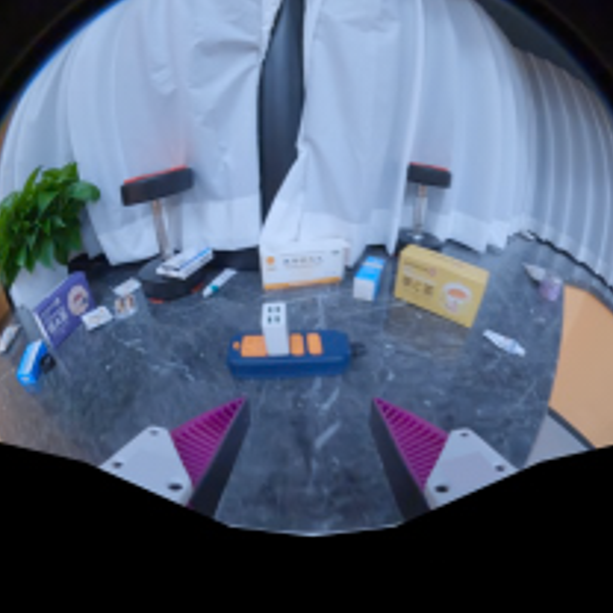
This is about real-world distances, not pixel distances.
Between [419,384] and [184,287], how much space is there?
472 mm

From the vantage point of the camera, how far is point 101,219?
47.1 cm

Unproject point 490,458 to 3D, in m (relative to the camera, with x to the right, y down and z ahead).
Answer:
(0.072, 0.060, 0.067)

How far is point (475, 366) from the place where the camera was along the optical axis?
1.098ft

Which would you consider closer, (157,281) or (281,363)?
(281,363)

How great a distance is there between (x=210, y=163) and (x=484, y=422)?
2.125 feet

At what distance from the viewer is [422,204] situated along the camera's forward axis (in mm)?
628

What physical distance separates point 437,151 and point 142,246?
2.812 feet

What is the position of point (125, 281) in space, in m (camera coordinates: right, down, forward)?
(-0.494, -0.066, 0.571)

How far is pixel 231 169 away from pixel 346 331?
38.5 centimetres

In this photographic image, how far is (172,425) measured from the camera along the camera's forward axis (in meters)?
0.26

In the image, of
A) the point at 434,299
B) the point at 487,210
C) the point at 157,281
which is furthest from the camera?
the point at 487,210

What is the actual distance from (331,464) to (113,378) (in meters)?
0.34

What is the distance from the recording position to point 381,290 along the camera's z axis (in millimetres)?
530

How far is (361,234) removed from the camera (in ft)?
1.83

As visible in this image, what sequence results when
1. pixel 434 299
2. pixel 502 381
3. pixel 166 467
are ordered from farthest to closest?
1. pixel 434 299
2. pixel 502 381
3. pixel 166 467

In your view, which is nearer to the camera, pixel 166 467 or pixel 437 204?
pixel 166 467

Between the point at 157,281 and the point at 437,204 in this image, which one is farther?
the point at 437,204

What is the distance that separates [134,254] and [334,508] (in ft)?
2.31

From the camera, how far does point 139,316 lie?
44.7cm

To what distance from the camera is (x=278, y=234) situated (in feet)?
1.74

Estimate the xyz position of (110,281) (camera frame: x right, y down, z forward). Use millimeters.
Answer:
(-567, -69, 579)

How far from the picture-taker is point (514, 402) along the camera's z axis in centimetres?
26.4
